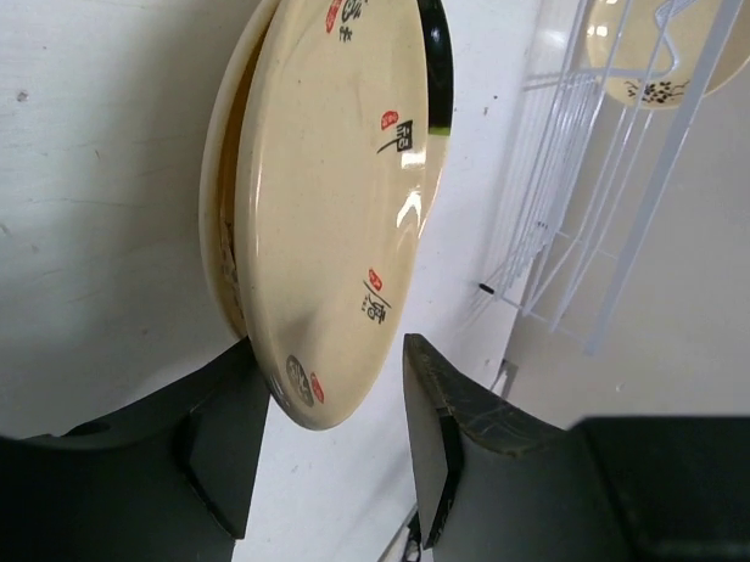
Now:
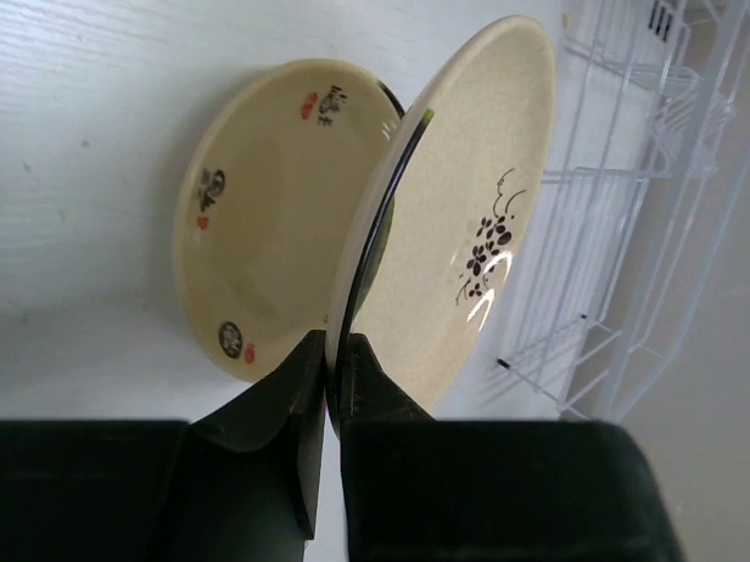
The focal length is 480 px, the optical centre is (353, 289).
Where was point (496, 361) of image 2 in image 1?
[478, 287]
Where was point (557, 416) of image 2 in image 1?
[514, 321]
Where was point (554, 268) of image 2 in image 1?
[528, 181]
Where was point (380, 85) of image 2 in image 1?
out of view
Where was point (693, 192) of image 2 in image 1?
hidden
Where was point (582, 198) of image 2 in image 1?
[557, 103]
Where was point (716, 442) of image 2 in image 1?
[655, 329]
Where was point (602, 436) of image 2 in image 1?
on the gripper
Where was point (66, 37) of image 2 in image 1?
out of view
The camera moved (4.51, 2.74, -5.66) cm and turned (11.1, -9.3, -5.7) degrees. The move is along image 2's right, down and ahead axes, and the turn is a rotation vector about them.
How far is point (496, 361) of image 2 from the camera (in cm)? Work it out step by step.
Same point in image 1: (478, 287)
Lens distortion: small
Without the rotation = (478, 287) rotated by (-11.1, 9.3, 5.7) degrees = (564, 402)
Disparity in x = 564 - 496 = 68 px
Pixels from centre = 564 - 353 = 211 px
Depth = (focal length · move right - pixels from centre · move ahead) / disparity = (480 · 4.51 - 211 · (-5.66)) / 68 = (2164.8 - (-1194.26)) / 68 = 3359.06 / 68 = 49.4 cm
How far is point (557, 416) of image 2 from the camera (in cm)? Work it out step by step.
Same point in image 1: (514, 321)
Lens distortion: small
Without the rotation = (514, 321) rotated by (-11.1, 9.3, 5.7) degrees = (605, 445)
Disparity in x = 605 - 557 = 48 px
Pixels from centre = 605 - 353 = 252 px
Depth = (focal length · move right - pixels from centre · move ahead) / disparity = (480 · 4.51 - 252 · (-5.66)) / 48 = (2164.8 - (-1426.32)) / 48 = 3591.12 / 48 = 74.8 cm
